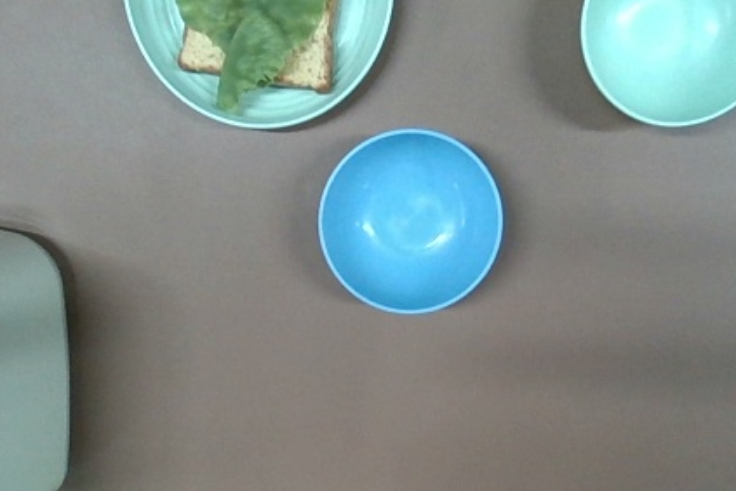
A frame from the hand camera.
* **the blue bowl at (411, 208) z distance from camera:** 53.8 cm
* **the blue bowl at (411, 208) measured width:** 13.6 cm
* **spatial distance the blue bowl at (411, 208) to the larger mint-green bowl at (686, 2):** 24.7 cm
